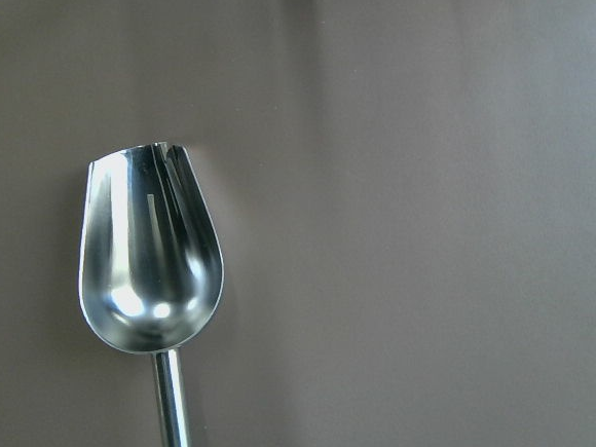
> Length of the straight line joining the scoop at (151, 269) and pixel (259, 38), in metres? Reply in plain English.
~0.182 m
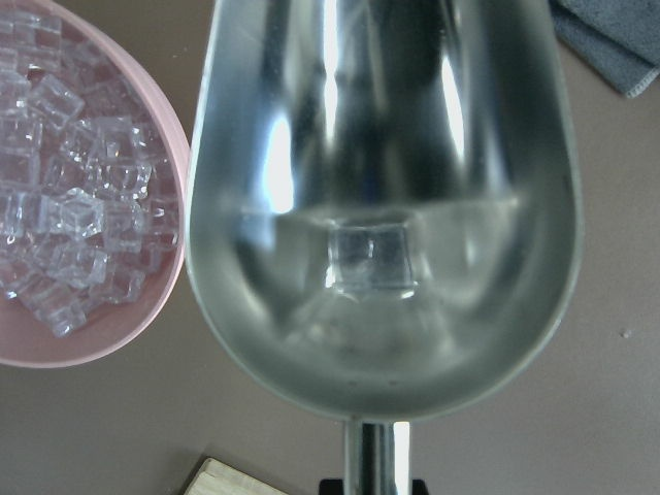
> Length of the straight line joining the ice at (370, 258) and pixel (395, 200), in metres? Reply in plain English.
~0.021 m
